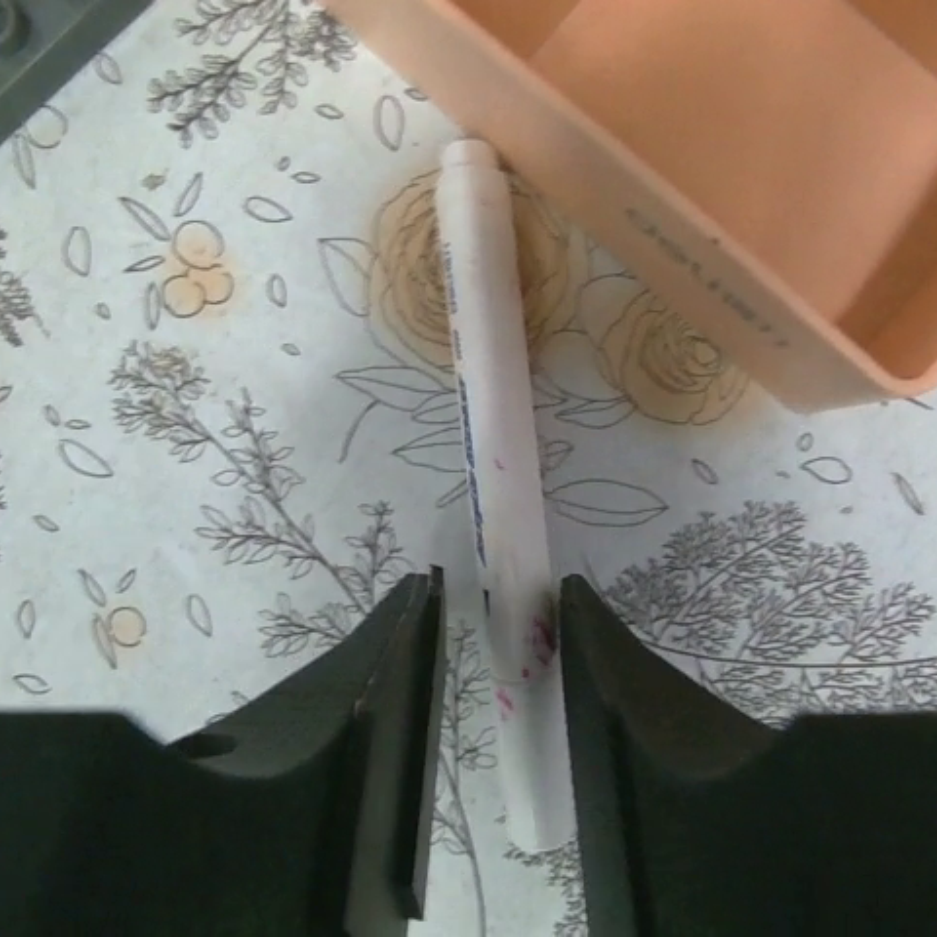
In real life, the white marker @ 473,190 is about 12.7 centimetres long.
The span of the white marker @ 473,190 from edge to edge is 1.2 centimetres.
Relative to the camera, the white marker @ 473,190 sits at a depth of 14.5 centimetres.
